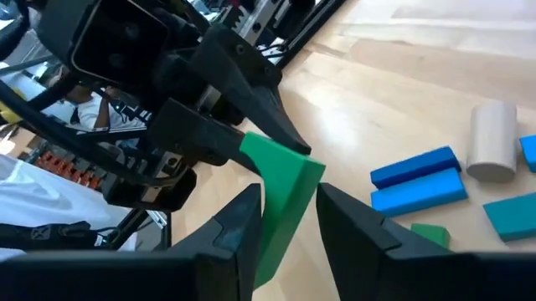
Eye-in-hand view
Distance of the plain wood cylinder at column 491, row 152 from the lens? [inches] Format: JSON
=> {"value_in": 7.9}
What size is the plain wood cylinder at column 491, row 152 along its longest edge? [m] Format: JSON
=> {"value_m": 0.068}
